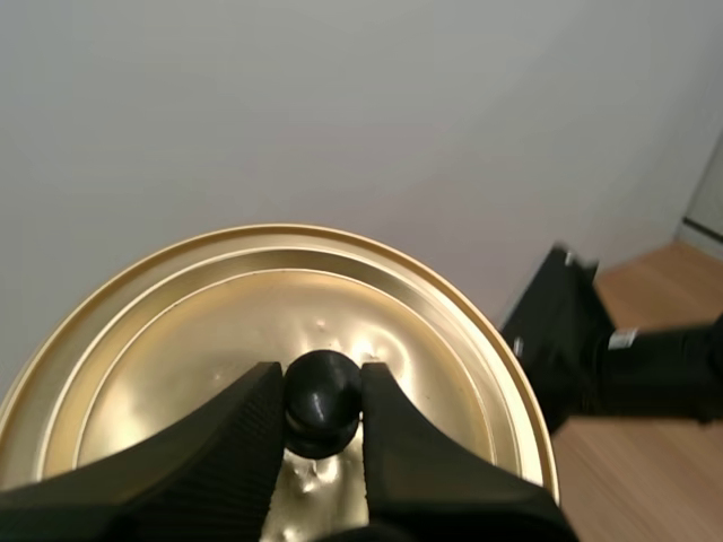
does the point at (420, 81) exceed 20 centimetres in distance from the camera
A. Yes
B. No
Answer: A
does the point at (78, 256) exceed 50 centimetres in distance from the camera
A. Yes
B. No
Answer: B
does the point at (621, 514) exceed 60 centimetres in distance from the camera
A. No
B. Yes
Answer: A
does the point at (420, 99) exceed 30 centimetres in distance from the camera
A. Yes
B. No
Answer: A
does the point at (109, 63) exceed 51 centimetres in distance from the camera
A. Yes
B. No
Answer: B
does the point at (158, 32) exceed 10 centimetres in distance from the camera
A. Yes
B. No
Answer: A
